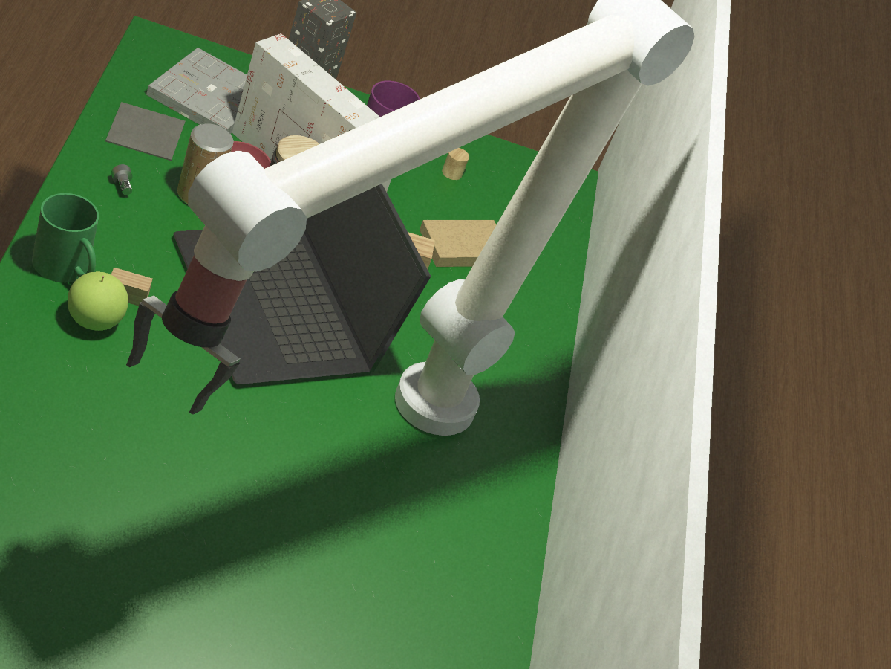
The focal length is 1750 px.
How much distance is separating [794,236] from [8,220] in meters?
1.945

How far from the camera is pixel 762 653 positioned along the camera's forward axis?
3370 millimetres

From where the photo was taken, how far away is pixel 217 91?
291.5cm

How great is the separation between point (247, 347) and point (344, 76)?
1919mm

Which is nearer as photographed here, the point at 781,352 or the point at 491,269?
the point at 491,269

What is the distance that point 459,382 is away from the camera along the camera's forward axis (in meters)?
2.483

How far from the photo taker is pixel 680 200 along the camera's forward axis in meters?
2.279

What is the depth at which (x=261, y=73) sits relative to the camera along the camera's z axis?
277.6cm

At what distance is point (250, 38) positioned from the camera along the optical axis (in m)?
4.322

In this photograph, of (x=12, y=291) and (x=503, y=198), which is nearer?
(x=12, y=291)

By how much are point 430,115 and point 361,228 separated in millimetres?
595

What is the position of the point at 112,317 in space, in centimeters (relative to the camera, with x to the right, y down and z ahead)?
(-46.5, -2.4, 243.7)

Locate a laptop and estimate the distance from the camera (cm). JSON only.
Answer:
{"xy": [325, 296], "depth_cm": 264.4}

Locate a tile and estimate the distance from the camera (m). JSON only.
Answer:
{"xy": [145, 131], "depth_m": 2.815}

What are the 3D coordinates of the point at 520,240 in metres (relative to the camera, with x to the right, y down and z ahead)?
(0.101, -0.125, 2.332)

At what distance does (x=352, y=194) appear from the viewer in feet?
6.526

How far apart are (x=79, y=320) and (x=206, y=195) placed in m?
0.590

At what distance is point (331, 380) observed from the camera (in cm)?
254.0

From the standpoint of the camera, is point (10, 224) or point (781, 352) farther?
point (781, 352)
